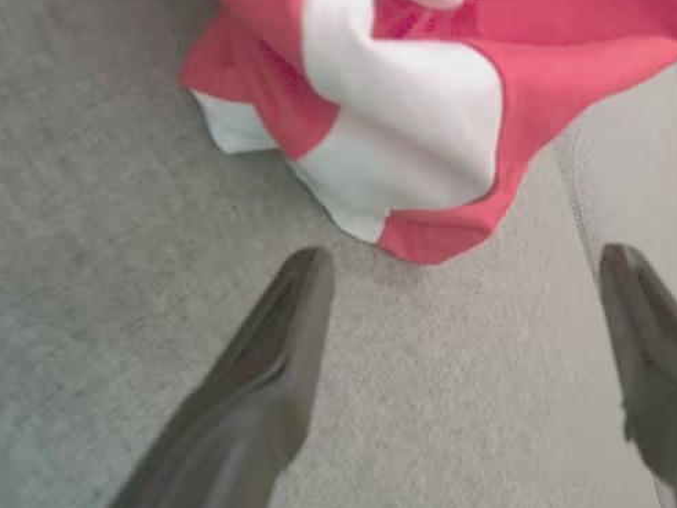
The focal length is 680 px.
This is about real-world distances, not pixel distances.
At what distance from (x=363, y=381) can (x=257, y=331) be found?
96mm

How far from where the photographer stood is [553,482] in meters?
0.27

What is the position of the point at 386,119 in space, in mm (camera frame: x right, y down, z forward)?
(9, -24, 117)

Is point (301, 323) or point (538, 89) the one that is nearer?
point (301, 323)

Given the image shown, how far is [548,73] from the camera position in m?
0.13

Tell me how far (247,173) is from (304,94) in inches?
1.44

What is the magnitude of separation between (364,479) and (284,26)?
12.0cm

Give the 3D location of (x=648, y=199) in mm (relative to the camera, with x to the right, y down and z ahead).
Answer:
(367, -64, 750)

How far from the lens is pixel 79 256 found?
0.416 ft

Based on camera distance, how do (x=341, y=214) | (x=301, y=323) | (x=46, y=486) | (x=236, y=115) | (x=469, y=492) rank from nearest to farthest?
(x=301, y=323) → (x=46, y=486) → (x=236, y=115) → (x=341, y=214) → (x=469, y=492)

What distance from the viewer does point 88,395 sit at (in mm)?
126

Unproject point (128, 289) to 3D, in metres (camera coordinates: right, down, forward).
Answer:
(-0.038, 0.006, 0.133)

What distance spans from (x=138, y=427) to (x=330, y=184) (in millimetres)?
58

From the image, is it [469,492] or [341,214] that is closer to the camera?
[341,214]

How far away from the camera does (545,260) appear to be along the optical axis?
31.5 centimetres

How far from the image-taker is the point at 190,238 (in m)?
0.14

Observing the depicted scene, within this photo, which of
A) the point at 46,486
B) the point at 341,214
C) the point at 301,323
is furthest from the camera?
the point at 341,214

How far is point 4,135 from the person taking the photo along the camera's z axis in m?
0.12

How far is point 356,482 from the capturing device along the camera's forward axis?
0.18 m

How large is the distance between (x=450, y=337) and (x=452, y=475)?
4.3 centimetres

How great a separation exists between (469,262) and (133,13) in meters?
0.14

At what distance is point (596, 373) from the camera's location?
1.167 feet

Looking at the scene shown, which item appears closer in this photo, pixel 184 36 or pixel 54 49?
pixel 54 49
